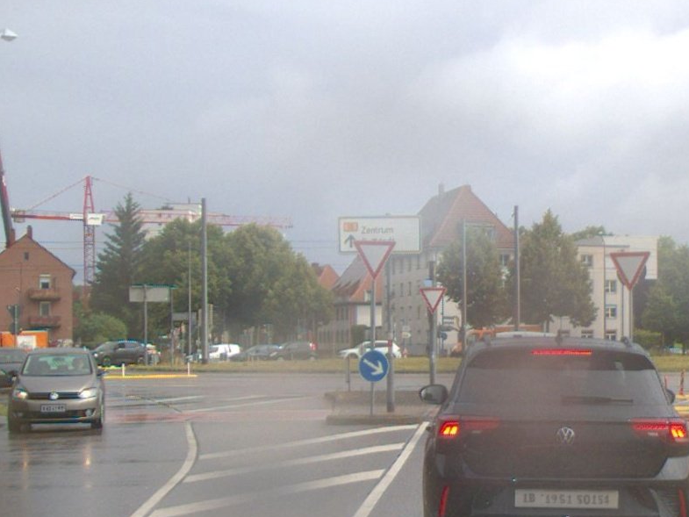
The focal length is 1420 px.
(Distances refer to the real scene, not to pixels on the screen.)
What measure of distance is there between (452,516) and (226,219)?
2304 cm

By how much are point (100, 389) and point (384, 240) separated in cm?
682

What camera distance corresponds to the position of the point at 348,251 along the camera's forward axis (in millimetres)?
31483

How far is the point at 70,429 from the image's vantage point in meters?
28.6

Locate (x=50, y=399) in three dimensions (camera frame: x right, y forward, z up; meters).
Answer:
(-5.68, 28.50, -2.64)

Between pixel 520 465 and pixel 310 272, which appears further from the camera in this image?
pixel 310 272

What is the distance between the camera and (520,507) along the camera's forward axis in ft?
27.5

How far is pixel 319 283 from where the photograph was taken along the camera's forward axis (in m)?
31.4

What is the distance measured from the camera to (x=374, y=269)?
2742 centimetres

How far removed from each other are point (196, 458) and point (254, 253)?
1164cm

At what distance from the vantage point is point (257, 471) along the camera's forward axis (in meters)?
17.6

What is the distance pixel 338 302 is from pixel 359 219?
71.9 inches

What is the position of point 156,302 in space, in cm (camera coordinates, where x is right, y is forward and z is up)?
(-963, 7530, -223)

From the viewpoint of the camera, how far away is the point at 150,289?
75.3m

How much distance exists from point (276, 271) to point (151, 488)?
38.1 ft

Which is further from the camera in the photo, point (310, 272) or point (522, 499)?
point (310, 272)

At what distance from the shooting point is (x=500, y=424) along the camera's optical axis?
848 cm

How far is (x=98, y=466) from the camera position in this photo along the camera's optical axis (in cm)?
2901

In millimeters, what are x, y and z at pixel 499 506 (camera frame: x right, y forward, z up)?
(920, 8365, -1413)

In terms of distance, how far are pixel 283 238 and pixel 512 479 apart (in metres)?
18.9
